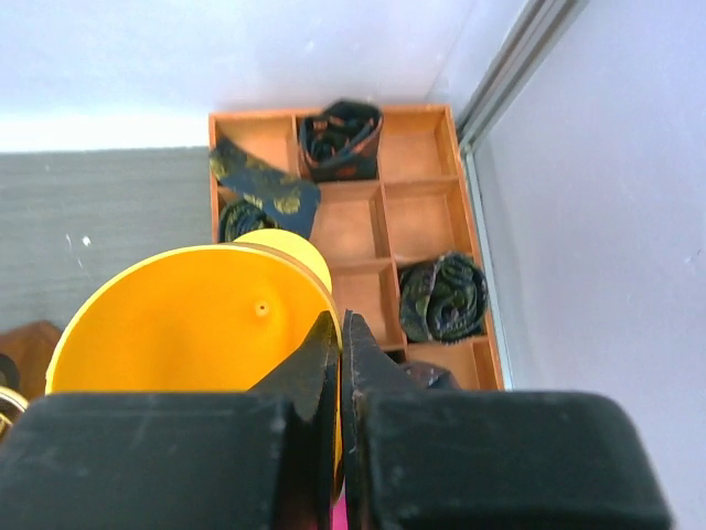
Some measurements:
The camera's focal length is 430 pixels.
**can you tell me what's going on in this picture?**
a dark gripper is at a big yellow-orange cup-like object, with a wooden divided organizer holding rolled-up patterned fabric behind it, next to pale walls.

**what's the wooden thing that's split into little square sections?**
a compartmented tray or organizer

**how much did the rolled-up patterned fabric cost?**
can't tell from the photo

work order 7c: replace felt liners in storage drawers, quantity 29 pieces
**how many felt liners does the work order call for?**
29 pieces

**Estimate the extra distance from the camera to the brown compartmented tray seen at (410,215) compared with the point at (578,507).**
457 mm

